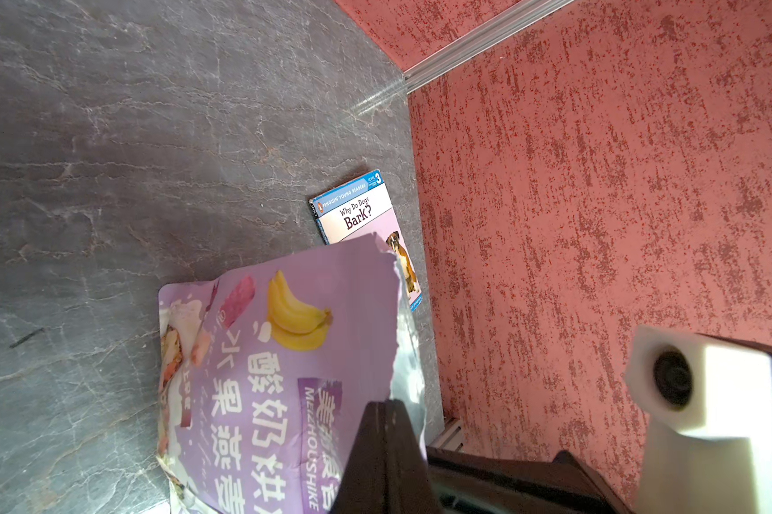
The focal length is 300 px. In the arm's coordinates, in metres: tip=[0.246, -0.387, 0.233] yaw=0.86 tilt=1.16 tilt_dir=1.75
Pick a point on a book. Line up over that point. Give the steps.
Book: at (354, 210)
Going straight down, the gripper lands at: (334, 408)
Gap right in the picture ~ 0.215 m
Gap up in the picture ~ 0.202 m
Picture right, in the arm's axes = (cos(yaw), sin(yaw)) = (cos(0.86), sin(0.86)) = (0.652, 0.758)
Picture up, in the arm's axes = (-sin(yaw), cos(yaw)) = (-0.758, 0.652)
Move = gap right * picture right + gap up * picture up = 0.215 * (0.652, 0.758) + 0.202 * (-0.758, 0.652) = (-0.013, 0.295) m
Target = tip + move = (0.246, -0.387) + (-0.013, 0.295) = (0.233, -0.092) m
Length of the move = sqrt((-0.013)**2 + 0.295**2) = 0.295 m
Lined up before the move (within 0.02 m)? 0.295 >= 0.02, so no
